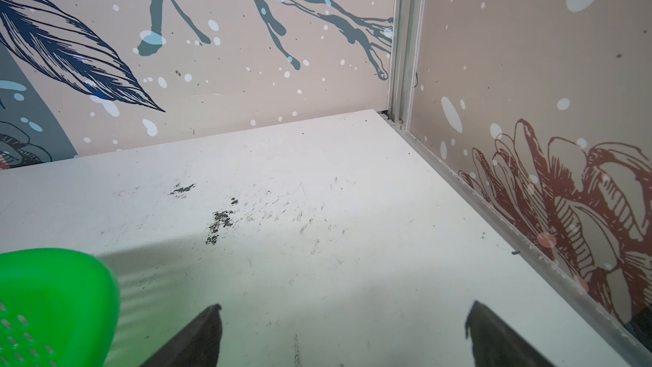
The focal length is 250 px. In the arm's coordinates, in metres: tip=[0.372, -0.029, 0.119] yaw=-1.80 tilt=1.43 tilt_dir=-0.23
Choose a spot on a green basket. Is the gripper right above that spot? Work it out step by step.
Green basket: at (55, 288)
Going straight down, the gripper lands: below the image
Error right in the image: about -0.146 m
Error up in the image: about 0.027 m
Image right, in the arm's axes = (cos(yaw), sin(yaw)) = (cos(-1.80), sin(-1.80)) = (-0.227, -0.974)
Image up, in the arm's axes = (-sin(yaw), cos(yaw)) = (0.974, -0.227)
Move = error right * image right + error up * image up = -0.146 * (-0.227, -0.974) + 0.027 * (0.974, -0.227) = (0.059, 0.136) m
Target = tip + move = (0.372, -0.029) + (0.059, 0.136) = (0.431, 0.107) m
Length of the move = sqrt(0.059^2 + 0.136^2) = 0.148 m
Lined up (within 0.02 m)? 0.148 >= 0.02, so no
